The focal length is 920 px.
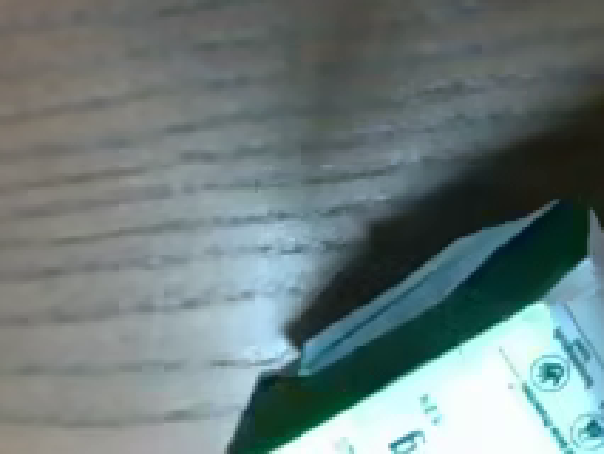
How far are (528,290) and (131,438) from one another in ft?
0.270

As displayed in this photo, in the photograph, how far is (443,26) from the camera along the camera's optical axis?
0.118 m

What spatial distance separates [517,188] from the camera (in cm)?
12.3

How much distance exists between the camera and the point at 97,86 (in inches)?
5.27

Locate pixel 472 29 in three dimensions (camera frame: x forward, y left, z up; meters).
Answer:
(0.117, -0.022, 0.025)

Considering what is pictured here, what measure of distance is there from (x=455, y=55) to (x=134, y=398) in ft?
0.250

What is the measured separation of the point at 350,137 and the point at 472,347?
0.130ft

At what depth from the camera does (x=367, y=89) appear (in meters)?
0.124

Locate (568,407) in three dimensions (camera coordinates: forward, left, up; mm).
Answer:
(98, -30, -20)

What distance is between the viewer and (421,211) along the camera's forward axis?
128mm

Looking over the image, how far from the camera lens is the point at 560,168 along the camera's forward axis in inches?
4.73

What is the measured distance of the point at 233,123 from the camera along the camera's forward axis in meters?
0.130

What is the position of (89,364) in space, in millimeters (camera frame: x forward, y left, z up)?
(153, 33, -22)

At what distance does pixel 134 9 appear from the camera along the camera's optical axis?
5.06 inches

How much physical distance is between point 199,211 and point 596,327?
0.203 feet

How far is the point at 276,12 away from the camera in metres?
0.123
